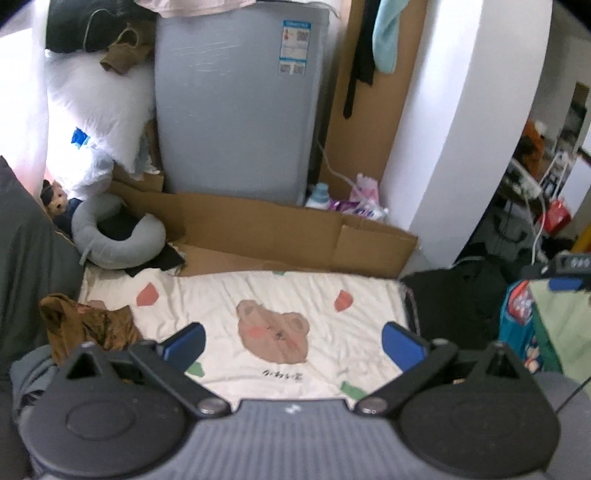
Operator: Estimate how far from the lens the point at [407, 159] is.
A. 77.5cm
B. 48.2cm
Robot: A
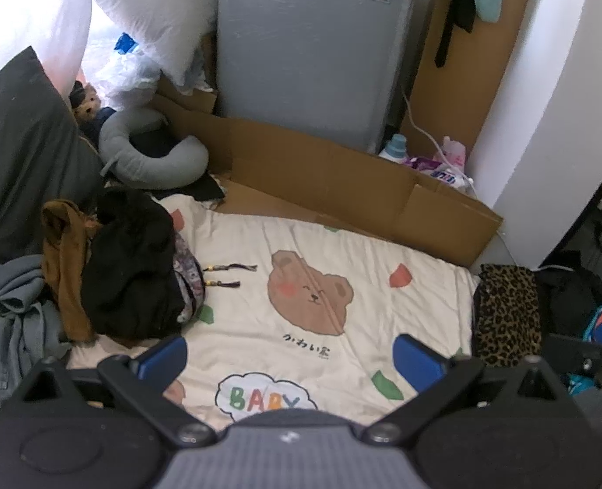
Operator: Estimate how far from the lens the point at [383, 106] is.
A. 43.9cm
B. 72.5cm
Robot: B
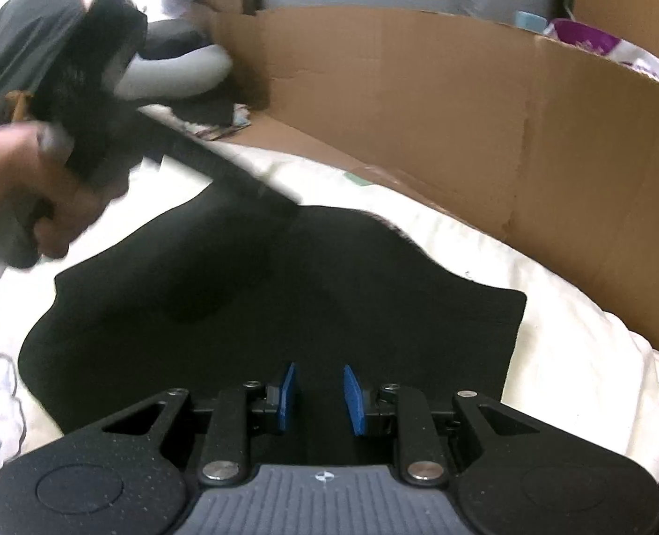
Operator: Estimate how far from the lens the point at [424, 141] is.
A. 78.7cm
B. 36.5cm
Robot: B
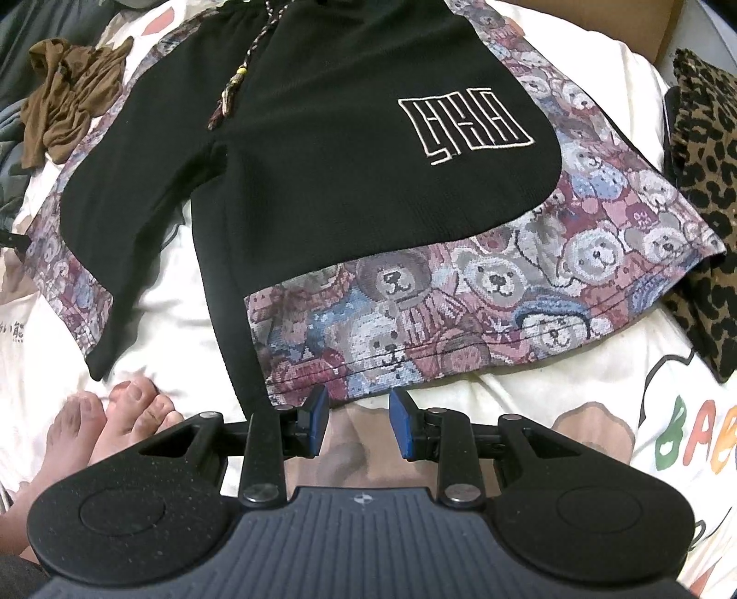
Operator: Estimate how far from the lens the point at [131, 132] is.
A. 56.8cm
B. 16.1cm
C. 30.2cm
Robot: C
